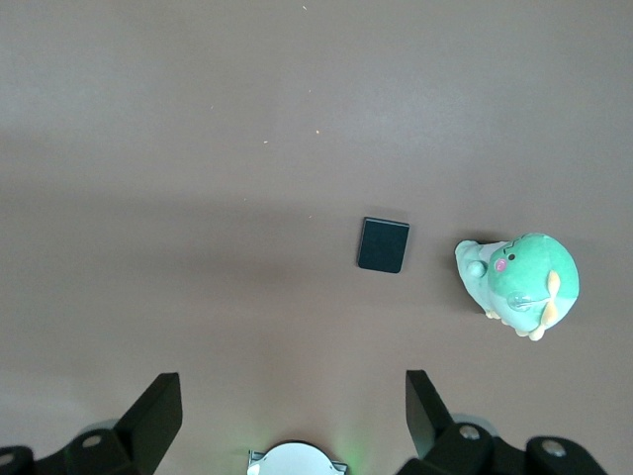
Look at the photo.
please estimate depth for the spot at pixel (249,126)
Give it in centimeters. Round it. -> 60
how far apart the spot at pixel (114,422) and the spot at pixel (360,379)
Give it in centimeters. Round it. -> 48
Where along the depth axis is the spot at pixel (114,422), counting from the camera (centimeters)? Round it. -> 73
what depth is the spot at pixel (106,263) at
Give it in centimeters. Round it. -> 66
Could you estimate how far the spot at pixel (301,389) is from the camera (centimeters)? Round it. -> 69
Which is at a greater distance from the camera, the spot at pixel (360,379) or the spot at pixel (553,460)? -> spot at pixel (360,379)
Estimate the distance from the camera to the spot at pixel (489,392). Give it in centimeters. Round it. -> 67
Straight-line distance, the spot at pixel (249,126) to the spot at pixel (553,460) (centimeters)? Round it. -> 58
